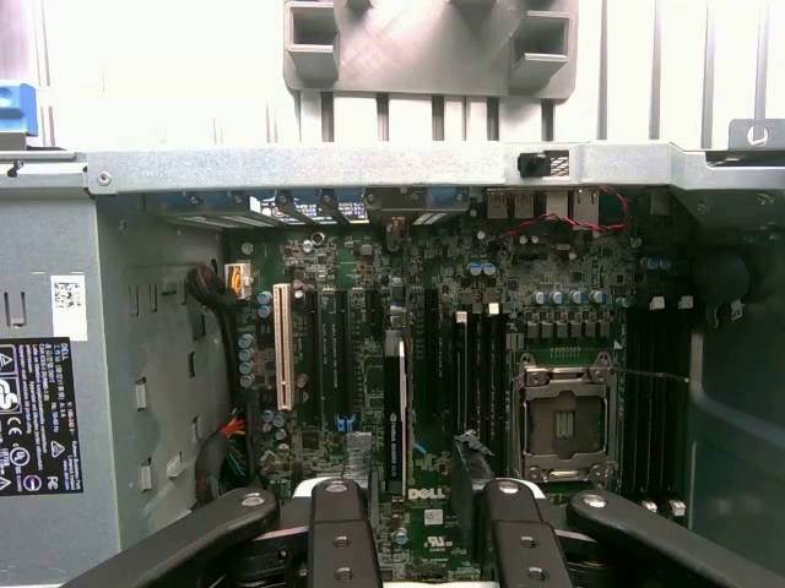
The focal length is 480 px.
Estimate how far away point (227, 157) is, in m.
0.18
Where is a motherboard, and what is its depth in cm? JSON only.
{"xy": [401, 337], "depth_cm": 28.5}
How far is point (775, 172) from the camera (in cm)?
20.2
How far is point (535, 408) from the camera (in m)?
0.34
